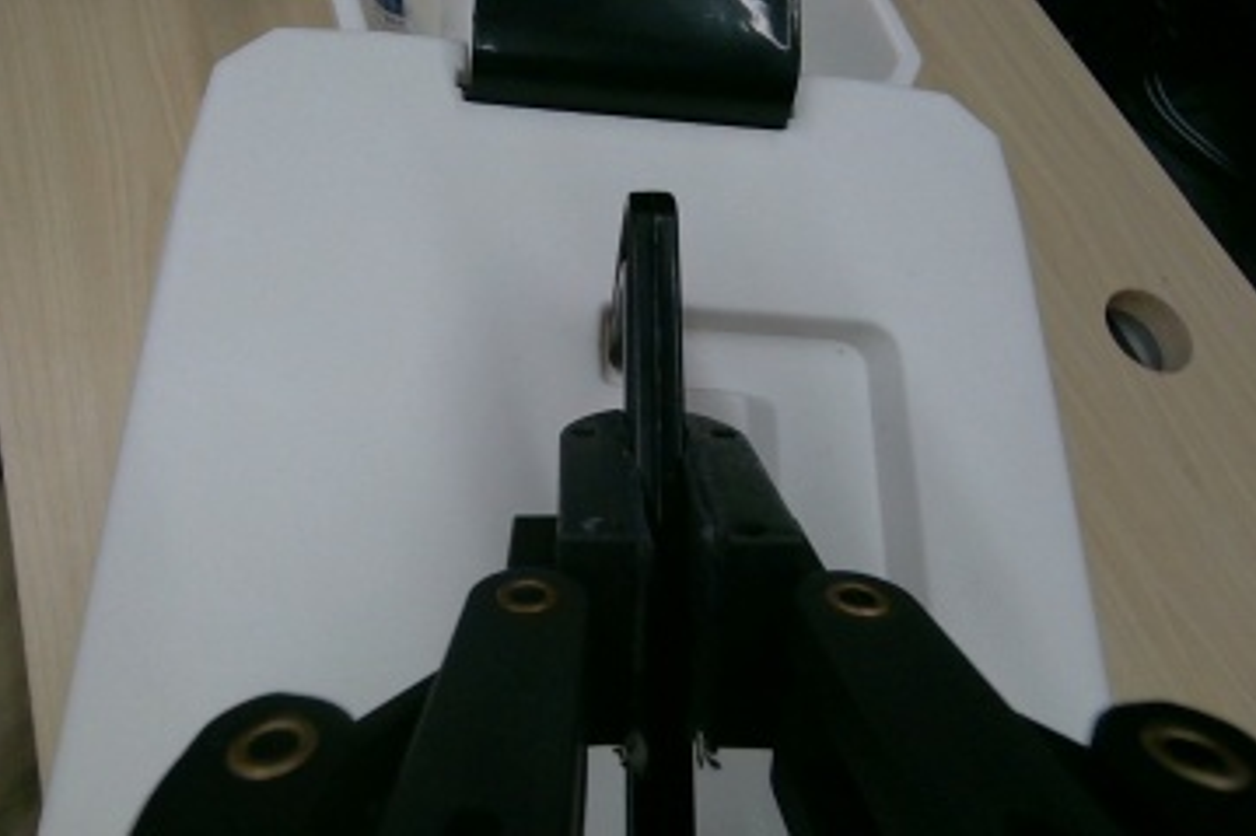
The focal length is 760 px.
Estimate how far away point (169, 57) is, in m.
0.356
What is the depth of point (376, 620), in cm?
10.6
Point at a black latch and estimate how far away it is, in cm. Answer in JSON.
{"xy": [690, 57], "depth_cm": 14.6}
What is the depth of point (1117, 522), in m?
0.346
